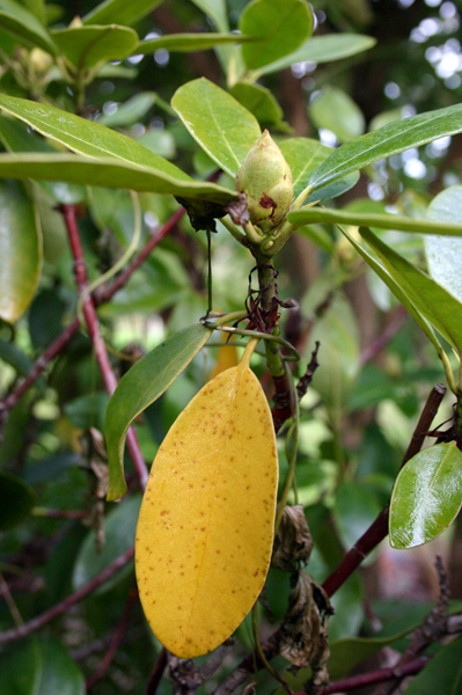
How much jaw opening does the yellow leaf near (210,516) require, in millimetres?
39 millimetres

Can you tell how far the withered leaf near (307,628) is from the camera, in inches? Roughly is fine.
9 inches

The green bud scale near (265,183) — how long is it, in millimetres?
30 millimetres

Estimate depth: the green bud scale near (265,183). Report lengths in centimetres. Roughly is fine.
21 centimetres

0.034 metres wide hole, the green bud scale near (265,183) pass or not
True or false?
True

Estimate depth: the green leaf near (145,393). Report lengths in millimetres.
224 millimetres

